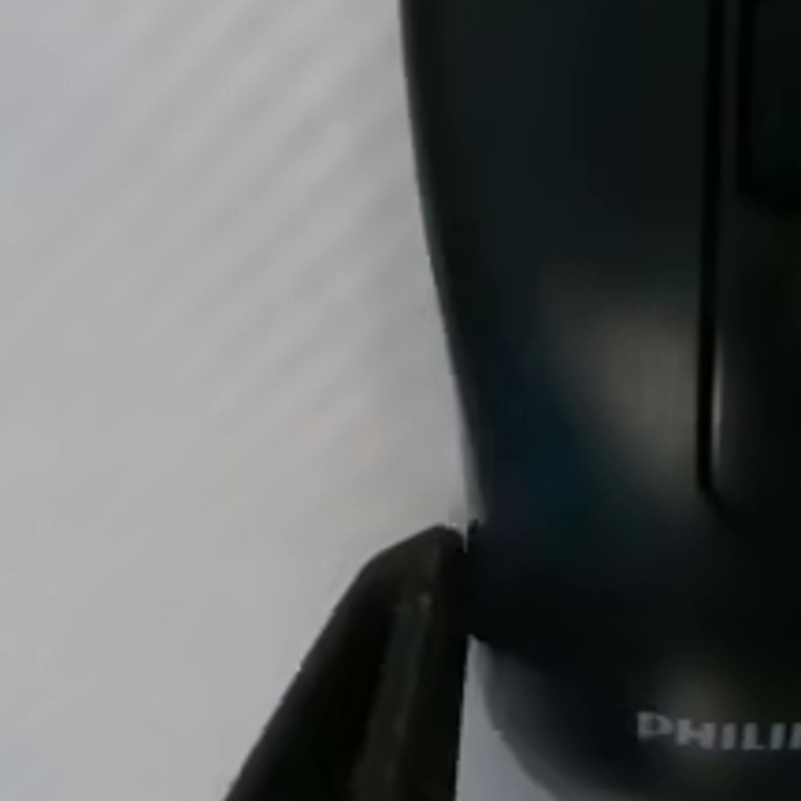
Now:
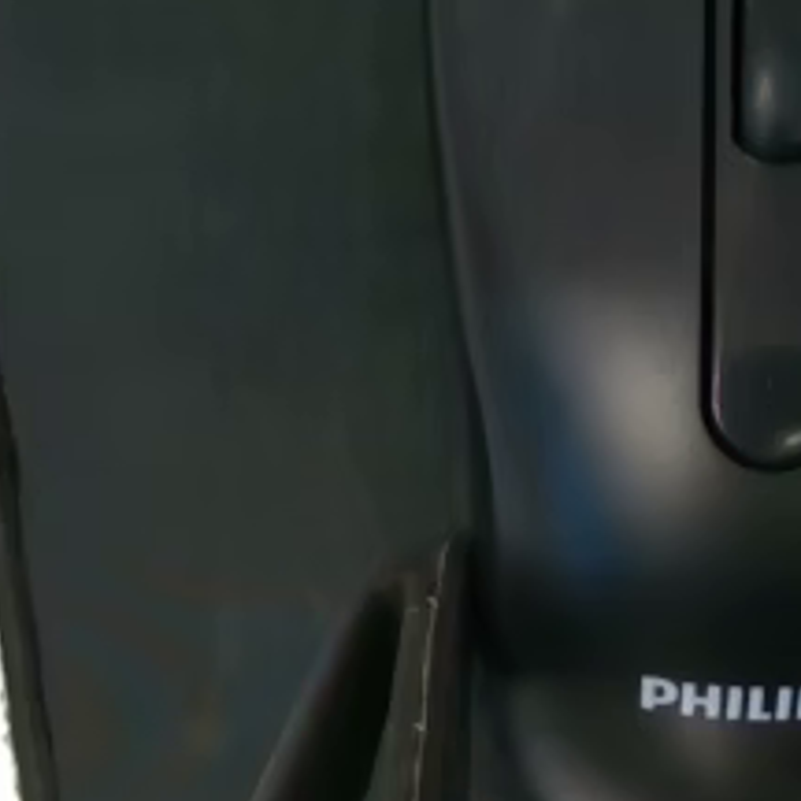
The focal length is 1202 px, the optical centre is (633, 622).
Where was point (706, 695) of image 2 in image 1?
moved
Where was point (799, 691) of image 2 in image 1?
moved
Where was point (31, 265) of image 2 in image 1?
out of view
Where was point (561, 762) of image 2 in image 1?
on the gripper
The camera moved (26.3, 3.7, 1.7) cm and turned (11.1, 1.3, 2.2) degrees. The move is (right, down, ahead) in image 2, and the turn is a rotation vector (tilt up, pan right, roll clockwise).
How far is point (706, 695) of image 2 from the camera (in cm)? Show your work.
Match in image 1: it moved, so can't triangulate
Estimated depth ≈ 10.6 cm
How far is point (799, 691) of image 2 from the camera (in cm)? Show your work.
Match in image 1: it moved, so can't triangulate
Estimated depth ≈ 10.6 cm
